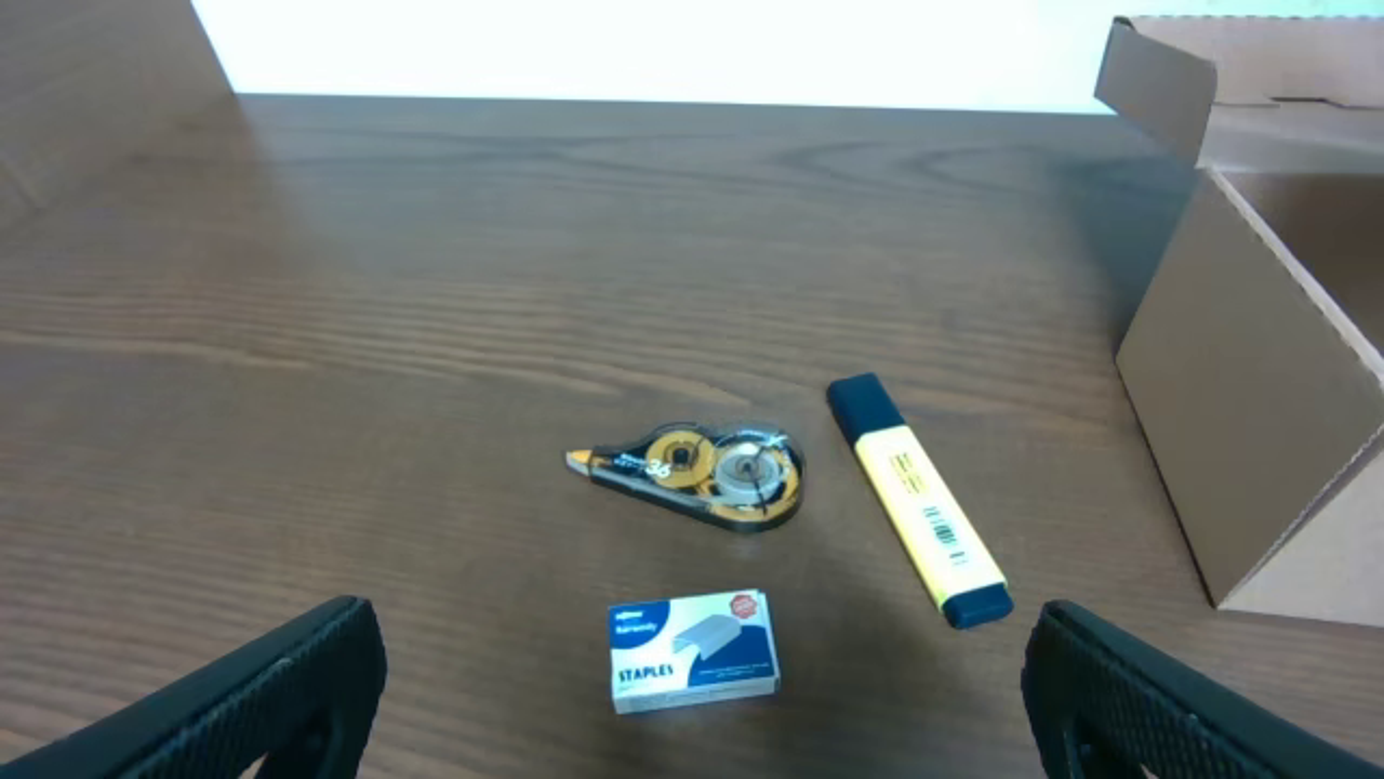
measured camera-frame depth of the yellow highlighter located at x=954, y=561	243 mm
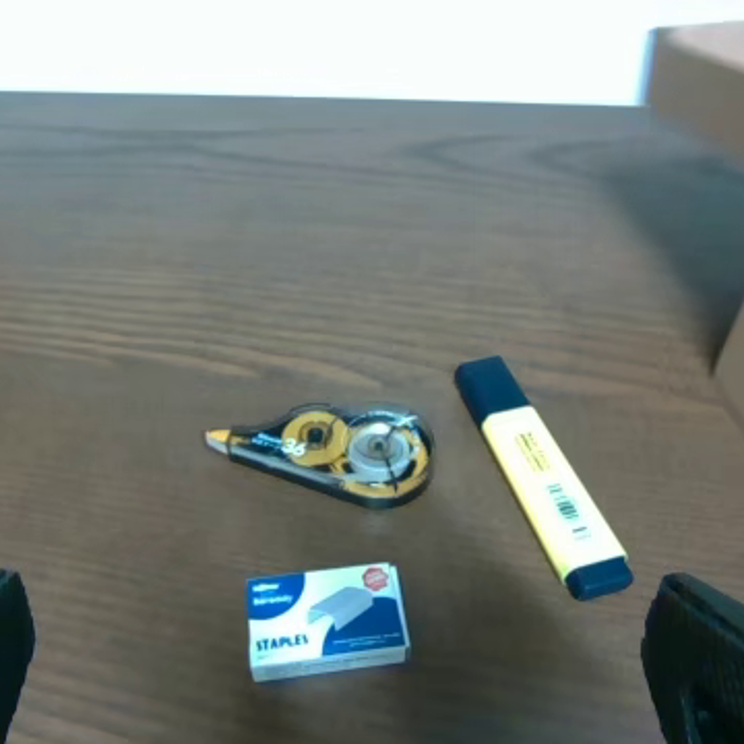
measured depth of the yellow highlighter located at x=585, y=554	239 mm
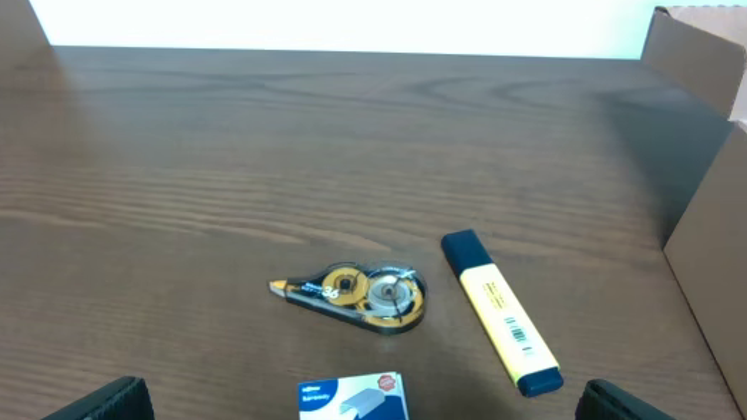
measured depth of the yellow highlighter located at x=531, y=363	239 mm
